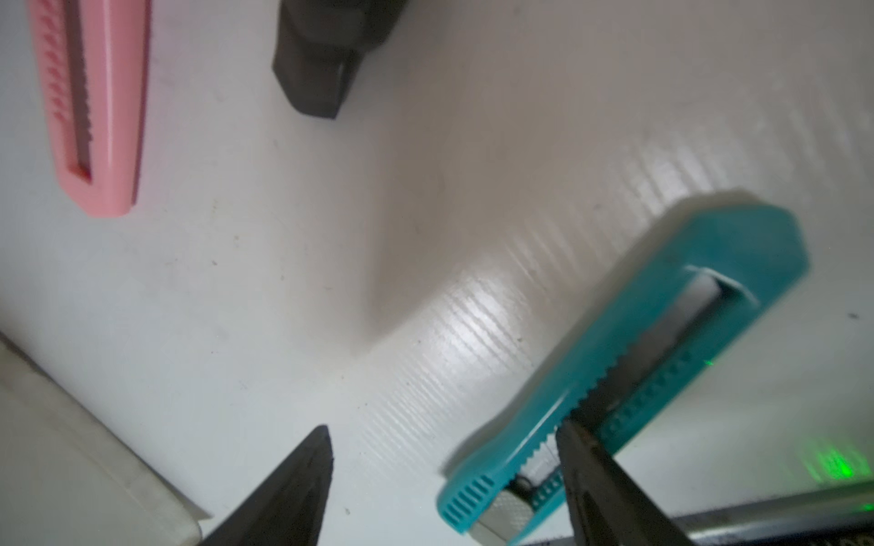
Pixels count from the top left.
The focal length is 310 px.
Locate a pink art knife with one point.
(90, 103)

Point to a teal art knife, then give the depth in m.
(638, 340), 0.087 m

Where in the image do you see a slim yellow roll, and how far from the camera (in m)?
I can't answer that: there isn't a slim yellow roll in the photo.

